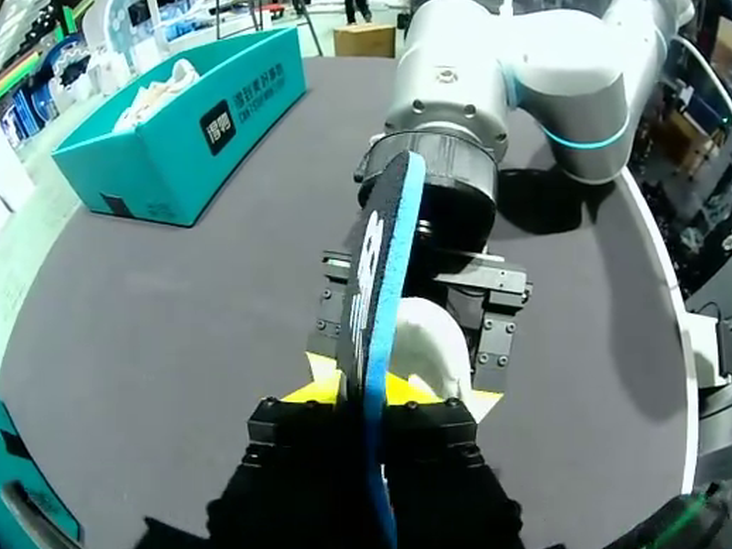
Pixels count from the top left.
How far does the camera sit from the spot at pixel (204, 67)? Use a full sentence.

In camera coordinates, the spot at pixel (204, 67) has a depth of 0.443m.

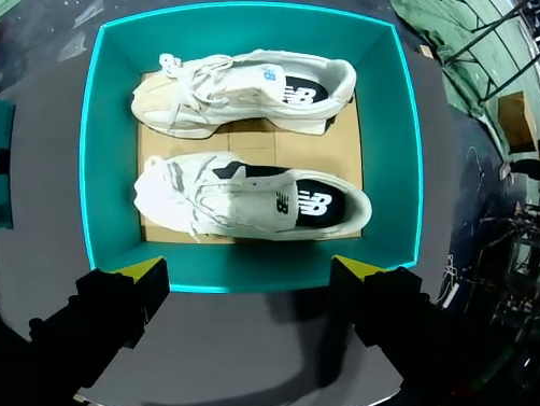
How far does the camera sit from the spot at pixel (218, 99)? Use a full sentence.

In camera coordinates, the spot at pixel (218, 99) has a depth of 0.215m.

